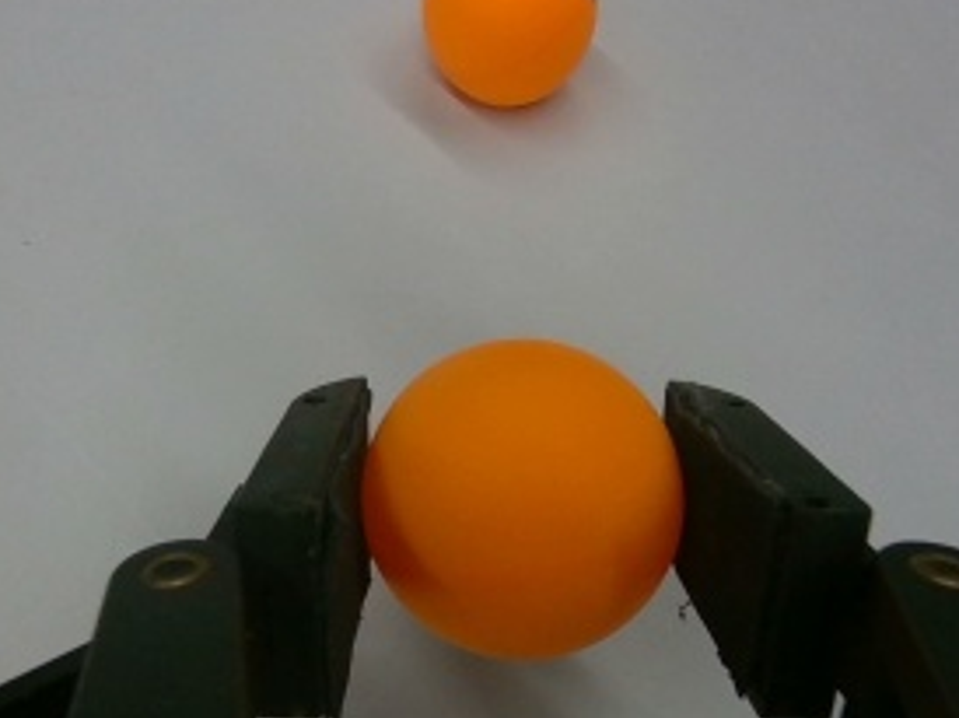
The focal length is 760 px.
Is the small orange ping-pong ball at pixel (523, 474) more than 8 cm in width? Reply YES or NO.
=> NO
